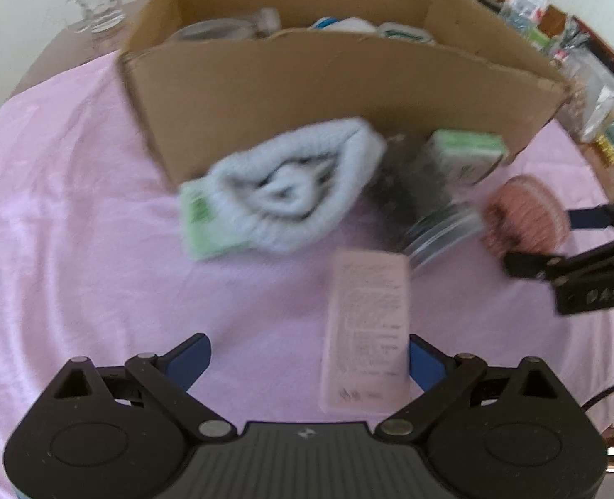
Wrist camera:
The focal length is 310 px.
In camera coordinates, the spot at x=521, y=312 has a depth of 0.17 metres.
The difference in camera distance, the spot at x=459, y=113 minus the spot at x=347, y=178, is 0.05 metres.
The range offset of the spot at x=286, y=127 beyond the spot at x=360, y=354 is 0.03 metres.
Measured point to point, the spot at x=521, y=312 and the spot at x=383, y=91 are 0.17 metres apart.
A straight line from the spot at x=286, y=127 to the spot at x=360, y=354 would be 0.12 metres long.
